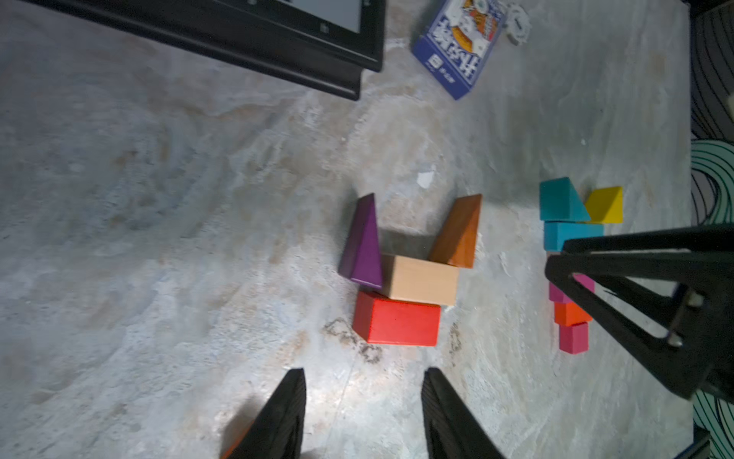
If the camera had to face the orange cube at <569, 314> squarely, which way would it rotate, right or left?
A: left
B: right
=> B
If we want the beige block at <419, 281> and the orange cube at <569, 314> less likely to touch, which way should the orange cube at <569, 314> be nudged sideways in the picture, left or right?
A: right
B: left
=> A
